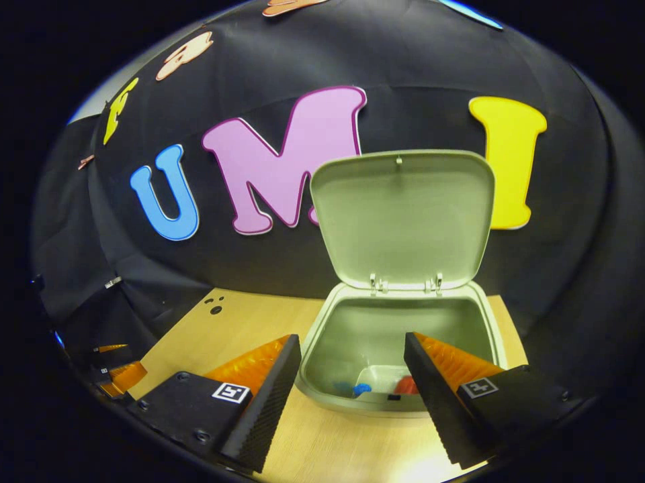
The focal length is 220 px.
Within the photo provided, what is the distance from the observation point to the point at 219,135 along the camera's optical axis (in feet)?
1.16

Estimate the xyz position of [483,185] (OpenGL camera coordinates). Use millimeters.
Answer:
(144, 61, -151)

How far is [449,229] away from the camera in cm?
19.2

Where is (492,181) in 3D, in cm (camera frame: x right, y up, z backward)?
(15.1, 6.4, -14.3)

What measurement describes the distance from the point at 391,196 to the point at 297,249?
0.34 meters

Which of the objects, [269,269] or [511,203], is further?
[269,269]

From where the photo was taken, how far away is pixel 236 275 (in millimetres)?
671

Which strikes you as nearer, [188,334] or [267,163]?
[267,163]

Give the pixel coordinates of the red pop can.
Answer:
(406, 386)

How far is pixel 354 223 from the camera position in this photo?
0.747 ft

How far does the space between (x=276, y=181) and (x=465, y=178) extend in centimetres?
32.5

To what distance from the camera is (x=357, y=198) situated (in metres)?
0.21

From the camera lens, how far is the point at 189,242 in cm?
59.2

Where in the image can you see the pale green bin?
(327, 389)

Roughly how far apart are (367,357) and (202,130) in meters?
0.65

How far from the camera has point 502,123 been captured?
7.84 inches

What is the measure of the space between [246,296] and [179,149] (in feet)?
2.02

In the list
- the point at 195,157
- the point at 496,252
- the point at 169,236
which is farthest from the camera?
the point at 169,236

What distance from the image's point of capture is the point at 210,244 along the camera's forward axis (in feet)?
1.89
